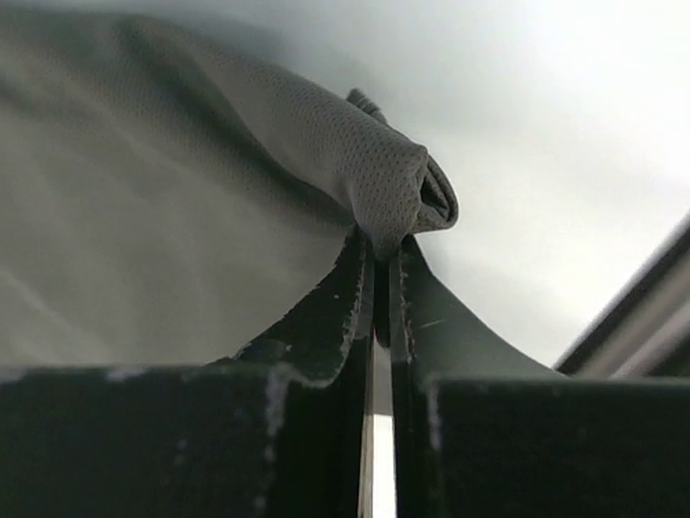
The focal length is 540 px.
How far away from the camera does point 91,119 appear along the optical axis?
0.197 m

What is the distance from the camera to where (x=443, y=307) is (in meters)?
0.094

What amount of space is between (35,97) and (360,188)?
0.456 feet

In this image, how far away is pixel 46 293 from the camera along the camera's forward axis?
25.9 cm

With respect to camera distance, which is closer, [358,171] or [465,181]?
[358,171]

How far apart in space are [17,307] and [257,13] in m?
0.189

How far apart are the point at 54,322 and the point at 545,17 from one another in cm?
25.6

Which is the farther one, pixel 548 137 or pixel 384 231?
pixel 548 137

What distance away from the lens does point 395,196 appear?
0.443 ft

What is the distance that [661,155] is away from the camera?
18.3cm

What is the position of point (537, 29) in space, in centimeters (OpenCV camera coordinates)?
(6.3, -7.5, 16.6)

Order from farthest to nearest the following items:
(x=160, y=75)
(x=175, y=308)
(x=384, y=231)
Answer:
(x=175, y=308), (x=160, y=75), (x=384, y=231)

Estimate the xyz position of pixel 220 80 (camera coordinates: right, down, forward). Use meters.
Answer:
(-0.041, -0.058, 0.172)

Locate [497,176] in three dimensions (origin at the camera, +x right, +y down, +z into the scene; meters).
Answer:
(0.057, -0.032, 0.196)

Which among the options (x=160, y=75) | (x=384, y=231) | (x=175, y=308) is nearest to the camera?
(x=384, y=231)

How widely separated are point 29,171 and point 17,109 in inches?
1.12

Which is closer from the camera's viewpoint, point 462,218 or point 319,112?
point 319,112

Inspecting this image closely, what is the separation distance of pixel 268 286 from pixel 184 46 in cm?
9.5

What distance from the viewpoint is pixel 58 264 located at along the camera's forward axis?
0.248 metres

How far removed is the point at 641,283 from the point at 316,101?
159 mm

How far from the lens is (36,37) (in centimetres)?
18.4

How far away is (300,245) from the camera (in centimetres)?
19.8

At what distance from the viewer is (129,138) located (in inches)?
7.81
